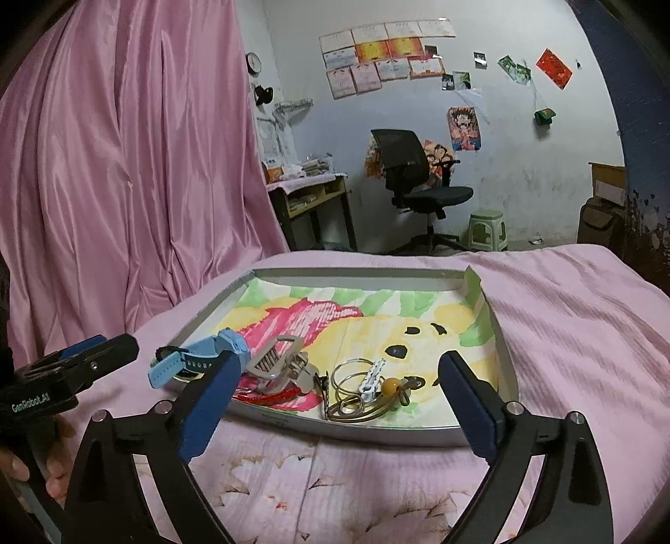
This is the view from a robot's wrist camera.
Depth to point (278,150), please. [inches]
66.4 inches.
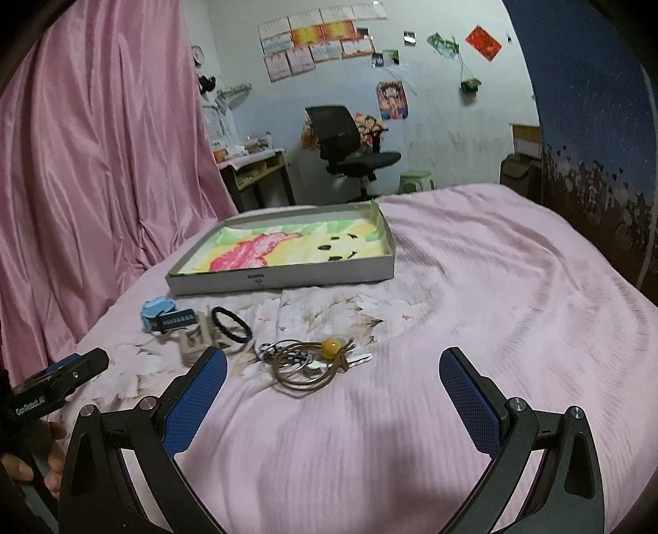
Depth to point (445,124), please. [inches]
68.5 inches.
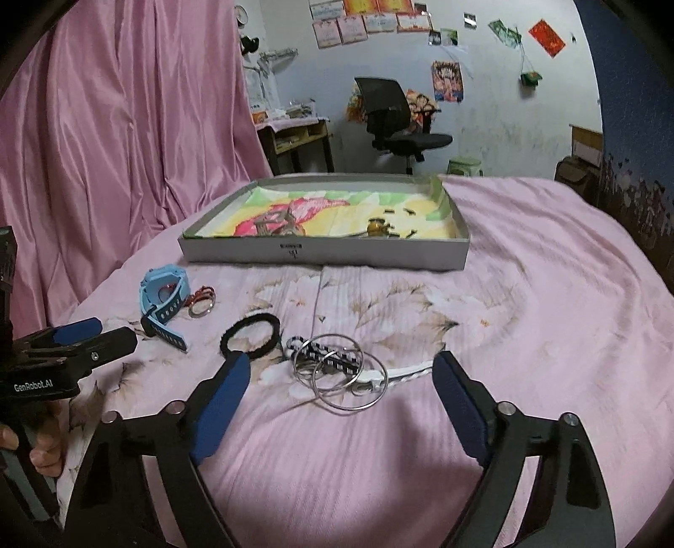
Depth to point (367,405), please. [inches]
5.1 inches.
